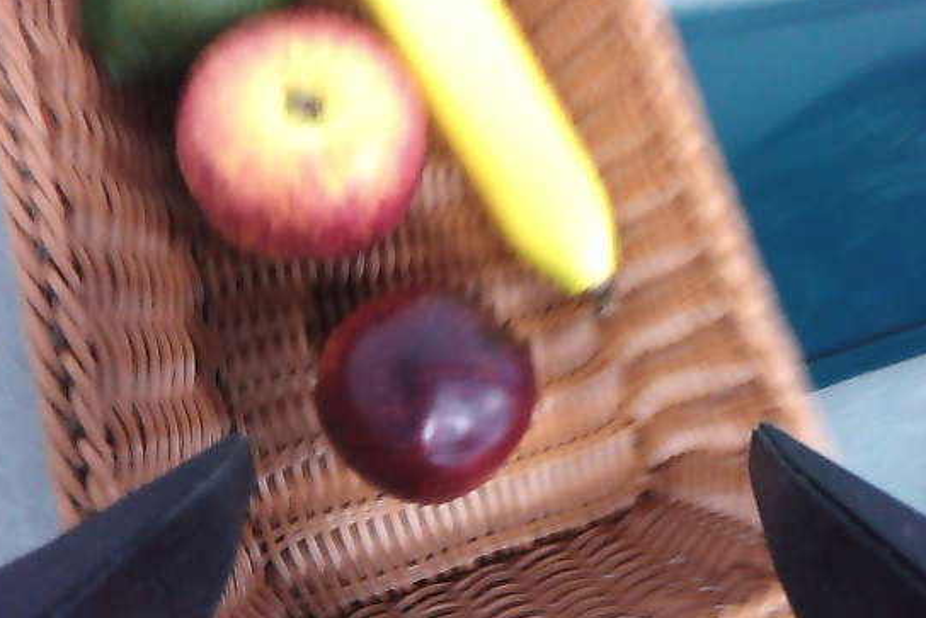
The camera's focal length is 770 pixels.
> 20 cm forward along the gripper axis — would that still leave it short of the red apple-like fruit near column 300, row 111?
no
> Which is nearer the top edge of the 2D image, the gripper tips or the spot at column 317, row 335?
the spot at column 317, row 335
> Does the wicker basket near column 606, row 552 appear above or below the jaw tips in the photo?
below
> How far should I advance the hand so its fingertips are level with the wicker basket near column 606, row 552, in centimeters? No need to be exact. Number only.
9
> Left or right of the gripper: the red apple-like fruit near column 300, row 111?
left
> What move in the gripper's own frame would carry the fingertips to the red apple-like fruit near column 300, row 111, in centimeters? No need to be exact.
5 left, 4 up, 9 forward
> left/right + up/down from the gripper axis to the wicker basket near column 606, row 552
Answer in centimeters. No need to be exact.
3 right, 10 down
